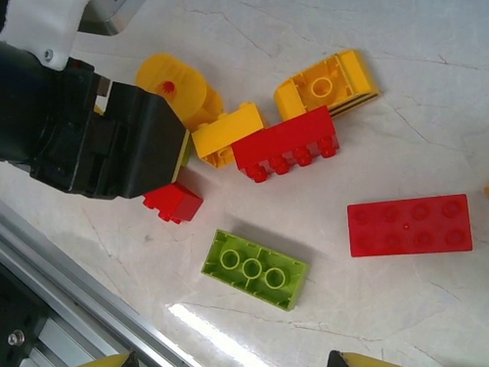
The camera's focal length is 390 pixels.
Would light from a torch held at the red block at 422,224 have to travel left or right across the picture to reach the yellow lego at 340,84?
left

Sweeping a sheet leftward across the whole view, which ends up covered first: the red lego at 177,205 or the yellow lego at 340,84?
the yellow lego

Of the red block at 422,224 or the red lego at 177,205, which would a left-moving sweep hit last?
the red lego

